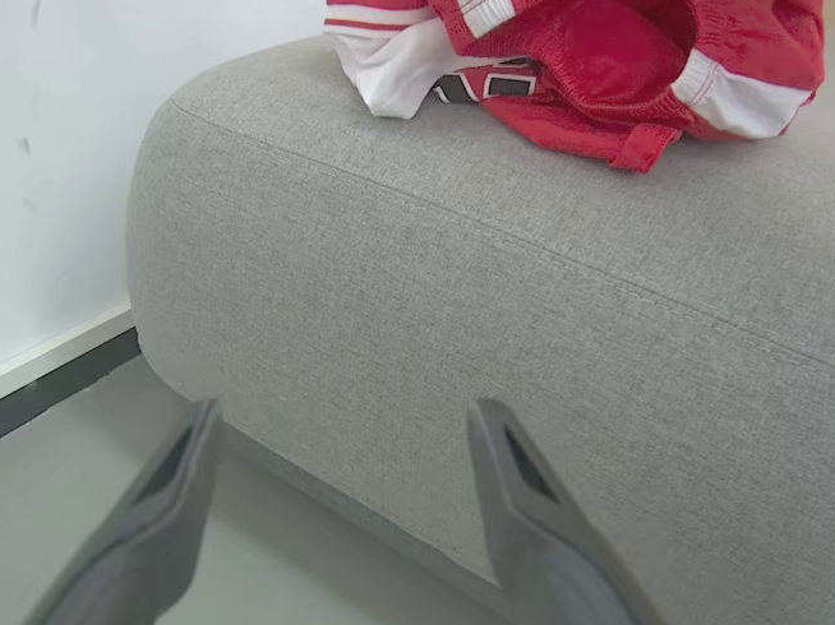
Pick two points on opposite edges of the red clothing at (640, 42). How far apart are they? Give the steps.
True size ≈ 27.4 cm
Edges: (331, 42), (824, 42)
Size in pixels = 824 − 331 = 493 px
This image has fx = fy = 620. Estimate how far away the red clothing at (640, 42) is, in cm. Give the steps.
Distance = focal length × true size / size in pixels = 620 × 27.4 / 493 = 34.5 cm
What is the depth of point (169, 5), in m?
0.535
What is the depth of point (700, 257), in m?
0.296
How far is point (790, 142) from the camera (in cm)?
37.8
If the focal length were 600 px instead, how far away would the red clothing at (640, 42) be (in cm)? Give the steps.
Distance = focal length × true size / size in pixels = 600 × 27.4 / 493 = 33.3 cm
